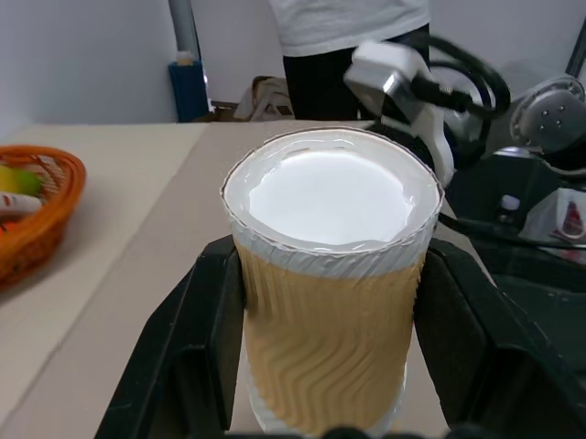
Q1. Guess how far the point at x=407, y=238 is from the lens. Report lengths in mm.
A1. 72 mm

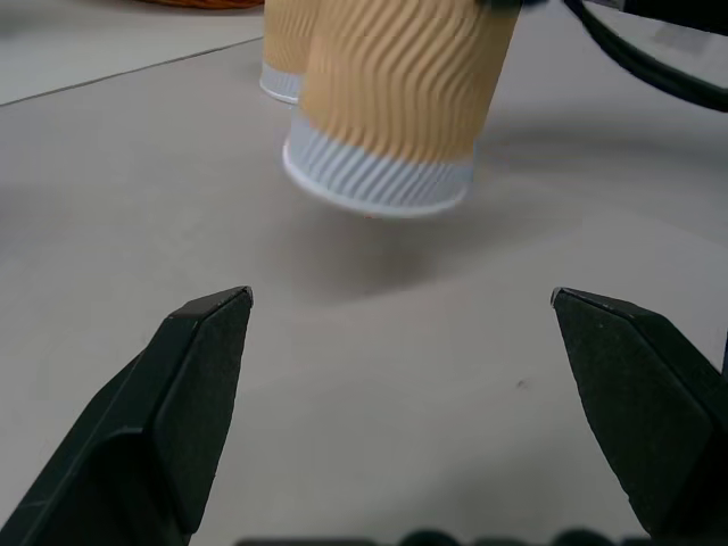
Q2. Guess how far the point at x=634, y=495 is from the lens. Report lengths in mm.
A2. 73 mm

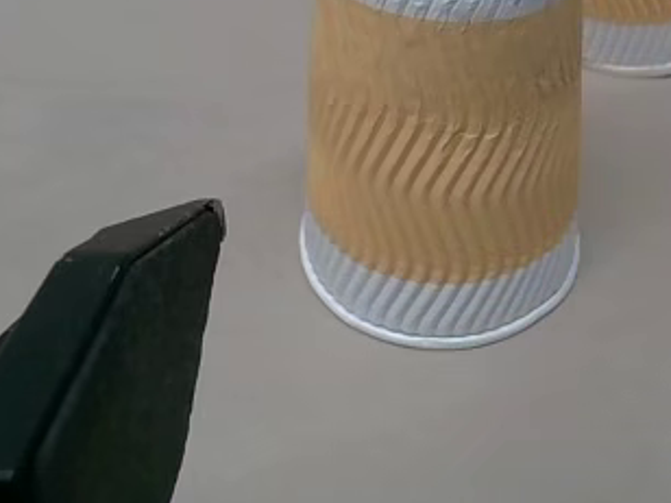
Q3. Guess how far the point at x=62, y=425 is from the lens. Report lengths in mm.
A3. 66 mm

